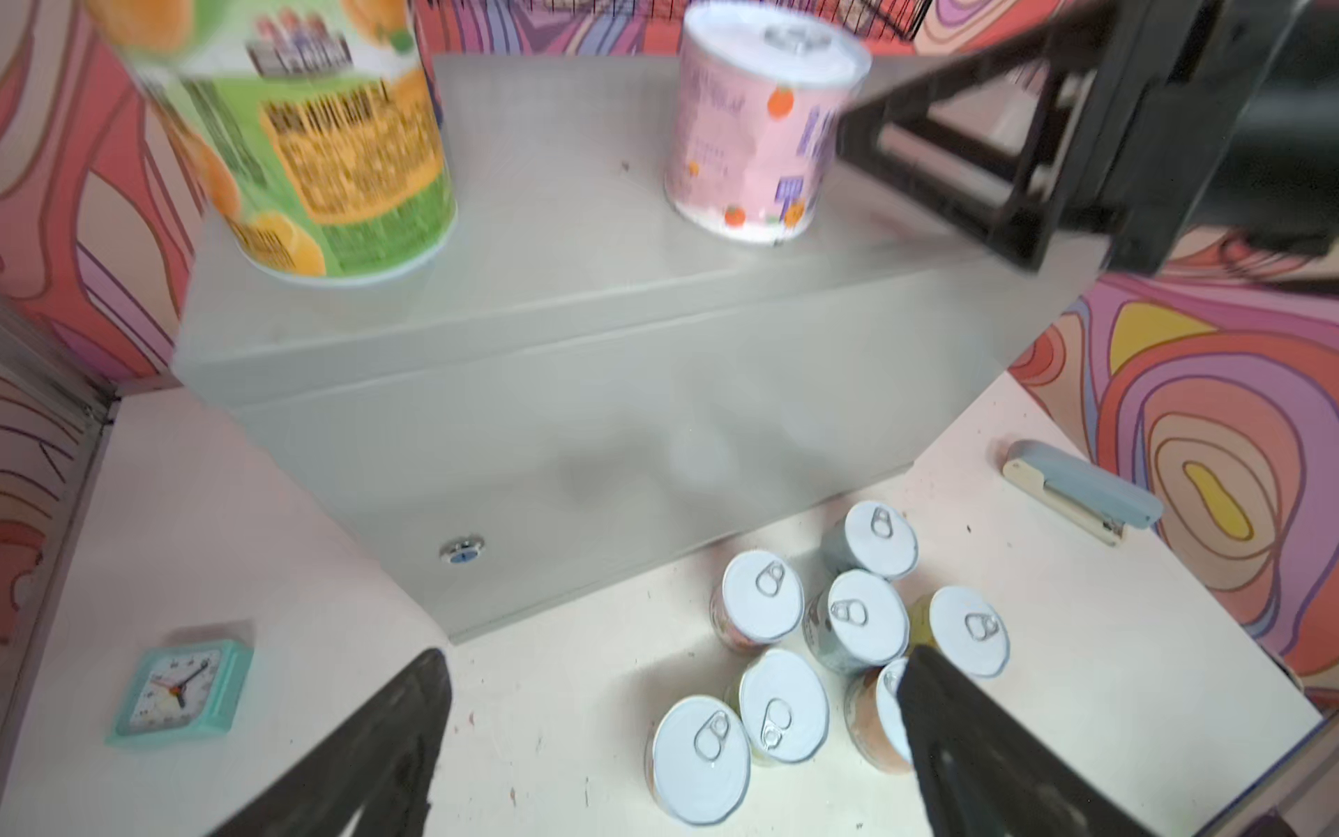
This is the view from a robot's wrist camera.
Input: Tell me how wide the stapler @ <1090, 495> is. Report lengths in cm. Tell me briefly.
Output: Measured across, the stapler @ <1090, 495> comes to 6.7 cm.
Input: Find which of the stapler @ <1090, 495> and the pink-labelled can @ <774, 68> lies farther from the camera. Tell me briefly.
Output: Of the two, the stapler @ <1090, 495> and the pink-labelled can @ <774, 68>, the farther is the stapler.
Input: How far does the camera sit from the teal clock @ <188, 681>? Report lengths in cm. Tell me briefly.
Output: The depth of the teal clock @ <188, 681> is 35.5 cm.
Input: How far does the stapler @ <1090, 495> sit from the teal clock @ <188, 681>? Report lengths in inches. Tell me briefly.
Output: The actual distance between the teal clock @ <188, 681> and the stapler @ <1090, 495> is close to 34.8 in.
